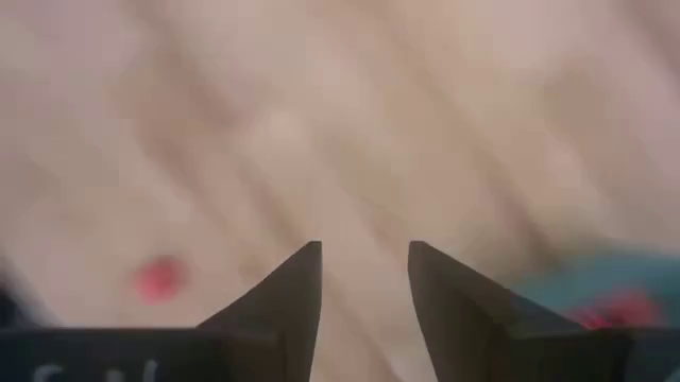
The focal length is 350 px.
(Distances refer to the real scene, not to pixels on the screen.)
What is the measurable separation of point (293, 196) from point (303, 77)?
7.9cm

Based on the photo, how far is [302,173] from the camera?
0.234 m

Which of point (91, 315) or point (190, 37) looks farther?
point (91, 315)

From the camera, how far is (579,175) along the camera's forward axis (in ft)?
0.744

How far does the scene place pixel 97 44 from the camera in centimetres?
22.5

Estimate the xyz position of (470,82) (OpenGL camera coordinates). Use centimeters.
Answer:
(8.6, 7.1, -22.0)

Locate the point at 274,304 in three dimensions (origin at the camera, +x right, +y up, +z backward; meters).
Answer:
(-0.012, -0.021, -0.065)

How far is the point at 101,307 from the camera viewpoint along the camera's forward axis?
10.09 inches

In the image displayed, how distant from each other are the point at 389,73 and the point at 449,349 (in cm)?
18.3

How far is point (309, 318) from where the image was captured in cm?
8.0

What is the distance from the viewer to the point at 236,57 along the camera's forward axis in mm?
223

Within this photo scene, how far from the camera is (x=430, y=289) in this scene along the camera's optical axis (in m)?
0.087

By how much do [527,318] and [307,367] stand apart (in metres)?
0.049

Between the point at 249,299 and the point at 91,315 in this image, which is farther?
the point at 91,315

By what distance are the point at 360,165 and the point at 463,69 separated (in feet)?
0.294

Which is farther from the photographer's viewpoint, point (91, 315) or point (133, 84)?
point (91, 315)

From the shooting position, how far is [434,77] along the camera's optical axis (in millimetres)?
220

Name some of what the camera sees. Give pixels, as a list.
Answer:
- tub [627, 289]
